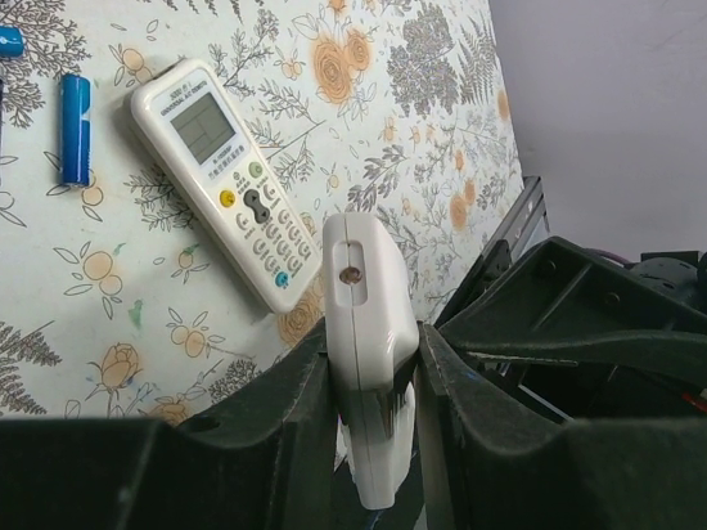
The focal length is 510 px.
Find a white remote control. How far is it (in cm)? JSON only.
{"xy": [183, 113], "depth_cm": 22.1}
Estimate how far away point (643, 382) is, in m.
0.220
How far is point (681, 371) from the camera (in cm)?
18.9
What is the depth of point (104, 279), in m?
0.212
